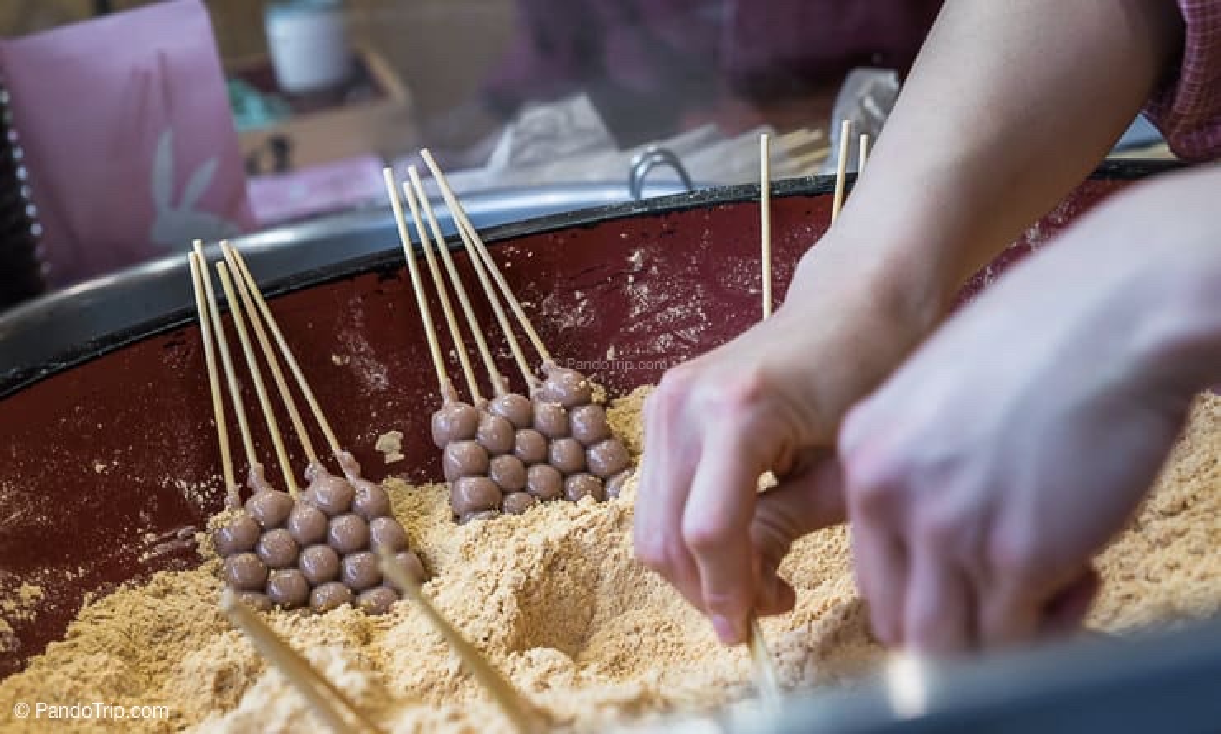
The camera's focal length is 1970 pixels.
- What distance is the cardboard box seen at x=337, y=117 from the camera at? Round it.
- Estimated at 167 cm.
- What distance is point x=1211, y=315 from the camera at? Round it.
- Estimated at 51 cm.
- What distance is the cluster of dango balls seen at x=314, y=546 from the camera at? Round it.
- Estimated at 87 cm.
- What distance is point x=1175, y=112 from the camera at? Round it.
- Estimated at 88 cm.
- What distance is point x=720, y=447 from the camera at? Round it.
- Estimated at 66 cm.
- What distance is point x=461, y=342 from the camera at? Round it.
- Estimated at 94 cm.
